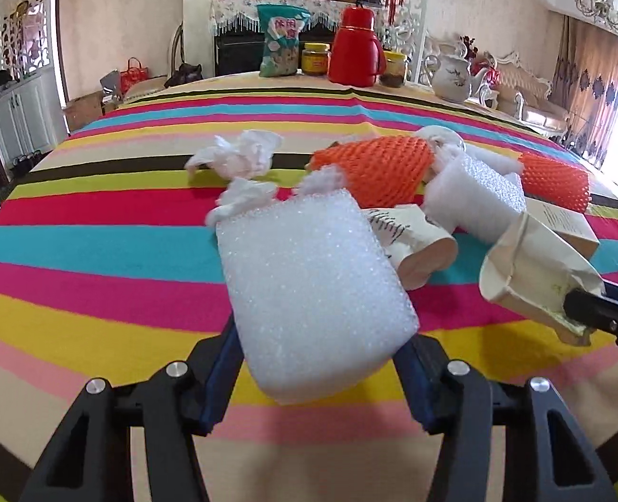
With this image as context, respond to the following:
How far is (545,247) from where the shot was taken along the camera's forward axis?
0.13 m

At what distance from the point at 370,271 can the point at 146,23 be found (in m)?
4.20

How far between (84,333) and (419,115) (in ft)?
2.13

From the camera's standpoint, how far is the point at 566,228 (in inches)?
7.44

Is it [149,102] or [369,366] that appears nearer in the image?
[369,366]

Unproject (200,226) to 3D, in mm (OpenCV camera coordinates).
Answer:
(-96, -21, 247)

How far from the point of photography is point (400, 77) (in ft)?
2.42

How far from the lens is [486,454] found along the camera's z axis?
40mm

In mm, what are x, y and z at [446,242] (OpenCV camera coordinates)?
(90, -5, 178)

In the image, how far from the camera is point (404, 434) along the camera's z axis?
5.10 inches

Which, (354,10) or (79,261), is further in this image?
(354,10)

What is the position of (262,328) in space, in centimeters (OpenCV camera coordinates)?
(-1.2, 2.1, 7.6)

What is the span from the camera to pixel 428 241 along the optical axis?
0.17 m

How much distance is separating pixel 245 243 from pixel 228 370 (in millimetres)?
40

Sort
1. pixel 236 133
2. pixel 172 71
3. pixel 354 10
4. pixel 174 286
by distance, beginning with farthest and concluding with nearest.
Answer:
pixel 172 71 → pixel 354 10 → pixel 236 133 → pixel 174 286

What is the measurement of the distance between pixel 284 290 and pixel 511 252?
0.14m

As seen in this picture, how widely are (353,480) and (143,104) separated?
787mm

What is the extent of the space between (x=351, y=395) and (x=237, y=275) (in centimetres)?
10.6

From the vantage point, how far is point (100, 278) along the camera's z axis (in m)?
0.20

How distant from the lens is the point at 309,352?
7.3cm

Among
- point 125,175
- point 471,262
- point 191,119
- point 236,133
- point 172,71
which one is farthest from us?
point 172,71

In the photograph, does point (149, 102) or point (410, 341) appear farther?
point (149, 102)

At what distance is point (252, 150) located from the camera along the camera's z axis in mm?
272
